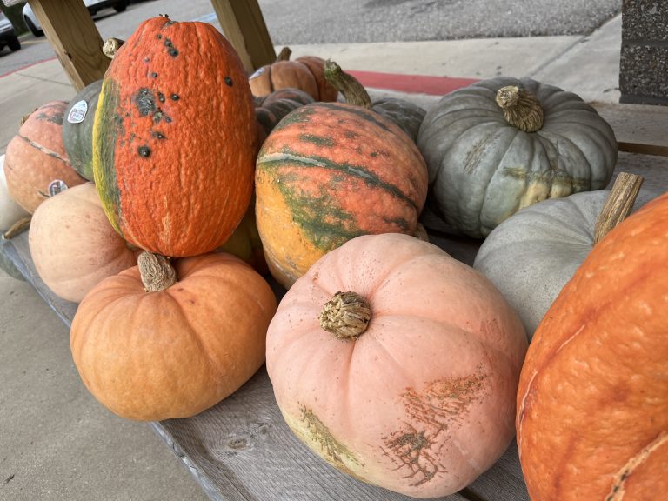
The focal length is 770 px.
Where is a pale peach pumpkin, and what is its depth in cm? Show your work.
Position in the image: (397, 366)
Edges: (309, 270), (489, 465)
Apparent size = √((489 - 309)² + (465 - 270)²) = 265 px
Actual size ≈ 26.9 cm
Distance = focal length × actual size / apparent size = 770 × 26.9 / 265 = 78.2 cm
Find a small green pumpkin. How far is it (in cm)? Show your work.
Position in the image: (510, 151)
Edges: (430, 169), (611, 129)
Apparent size = √((611 - 430)² + (169 - 129)²) = 185 px
Actual size ≈ 25.7 cm
Distance = focal length × actual size / apparent size = 770 × 25.7 / 185 = 107.0 cm
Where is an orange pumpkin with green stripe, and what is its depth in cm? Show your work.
Position in the image: (175, 138)
Edges: (175, 22), (175, 255)
Apparent size = 255 - 22 = 233 px
Actual size ≈ 29.4 cm
Distance = focal length × actual size / apparent size = 770 × 29.4 / 233 = 97.2 cm
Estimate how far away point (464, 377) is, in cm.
76.0
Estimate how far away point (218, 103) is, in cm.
97.4
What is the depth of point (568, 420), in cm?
64.3
